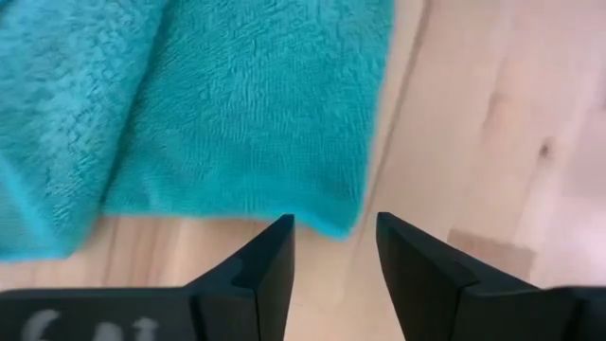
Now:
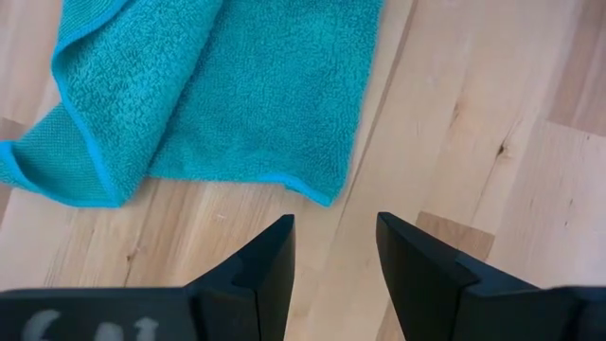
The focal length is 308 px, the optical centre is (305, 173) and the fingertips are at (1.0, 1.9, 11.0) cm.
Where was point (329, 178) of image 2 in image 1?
[341, 202]
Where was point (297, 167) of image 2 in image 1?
[300, 190]
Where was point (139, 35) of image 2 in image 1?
[58, 18]
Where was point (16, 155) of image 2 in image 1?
out of view
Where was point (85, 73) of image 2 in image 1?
out of view
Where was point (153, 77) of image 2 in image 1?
[88, 81]
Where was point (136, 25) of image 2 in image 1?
[51, 3]
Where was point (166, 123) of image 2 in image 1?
[116, 144]
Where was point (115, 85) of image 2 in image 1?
[32, 94]
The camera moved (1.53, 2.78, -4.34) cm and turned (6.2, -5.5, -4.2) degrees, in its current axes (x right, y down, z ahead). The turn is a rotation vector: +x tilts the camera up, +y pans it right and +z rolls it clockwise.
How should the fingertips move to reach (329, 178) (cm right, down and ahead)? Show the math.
Match in image 1: (341, 202)
Lens distortion: small
With the camera's turn undone = (341, 202) rotated by (-6.2, 5.5, 4.2) degrees = (369, 241)
Shift in y = 241 − 178 = 63 px
Pixels from centre = 241 − 173 = 68 px
Depth = (focal length × move down − pixels from centre × move ahead) ÷ shift = (308 × 2.78 − 68 × (-4.34)) ÷ 63 = (856.24 − (-295.12)) ÷ 63 = 1151.36 ÷ 63 = 18.3 cm
Right of the camera = (x − centre x) × depth ÷ focal length = (329 − 305) × 18.3 ÷ 308 = 1.4 cm
Down from the camera = (y − centre y) × depth ÷ focal length = (178 − 173) × 18.3 ÷ 308 = 0.3 cm
Offset = (right, down, depth) − fingertips = (1.4, 0.3, 18.3) − (1.0, 1.9, 11.0) = (0.4, -1.6, 7.3) cm
Is that point where the fingertips would close? no
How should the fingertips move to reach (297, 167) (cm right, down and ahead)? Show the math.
Match in image 1: (300, 190)
Lens distortion: small
With the camera's turn undone = (300, 190) rotated by (-6.2, 5.5, 4.2) degrees = (327, 225)
Shift in y = 225 − 167 = 58 px
Pixels from centre = 225 − 173 = 52 px
Depth = (focal length × move down − pixels from centre × move ahead) ÷ shift = (308 × 2.78 − 52 × (-4.34)) ÷ 58 = (856.24 − (-225.68)) ÷ 58 = 1081.92 ÷ 58 = 18.7 cm
Right of the camera = (x − centre x) × depth ÷ focal length = (297 − 305) × 18.7 ÷ 308 = -0.5 cm
Down from the camera = (y − centre y) × depth ÷ focal length = (167 − 173) × 18.7 ÷ 308 = -0.4 cm
Offset = (right, down, depth) − fingertips = (-0.5, -0.4, 18.7) − (1.0, 1.9, 11.0) = (-1.5, -2.3, 7.7) cm
Is that point where the fingertips would close? no
